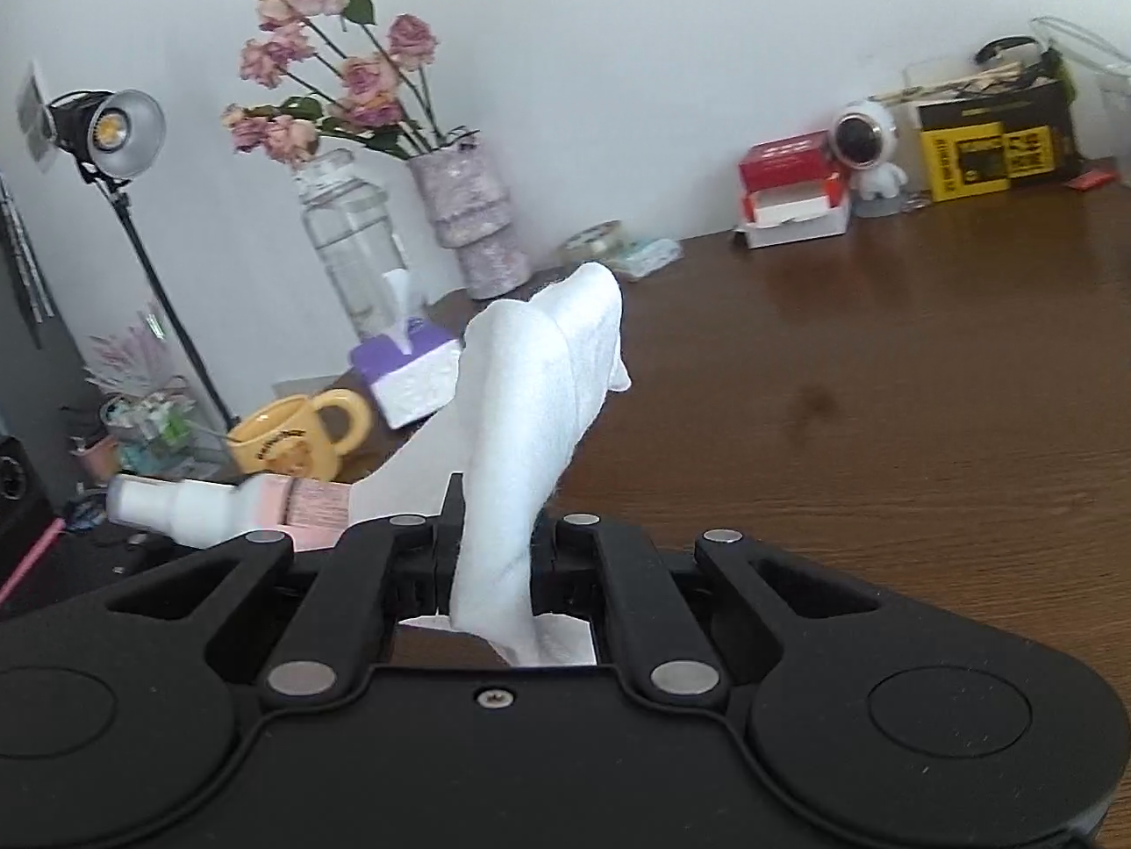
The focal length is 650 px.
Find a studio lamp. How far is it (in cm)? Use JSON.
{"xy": [113, 134], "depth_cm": 111.3}
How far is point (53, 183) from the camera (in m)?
1.932
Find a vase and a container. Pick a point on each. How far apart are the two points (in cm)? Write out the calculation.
Vase: at (464, 194), depth ≈ 90.0 cm
Container: at (347, 221), depth ≈ 75.8 cm
Gap across the image ≈ 14.6 cm
Depth gap = 90.0 − 75.8 = 14.2 cm
Distance = √(gap across the image² + depth gap²) = √(14.6² + 14.2²) = 20.4 cm
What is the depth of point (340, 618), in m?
0.066
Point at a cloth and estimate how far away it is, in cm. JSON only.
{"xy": [542, 364], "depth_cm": 11.1}
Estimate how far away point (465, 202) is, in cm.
90.3
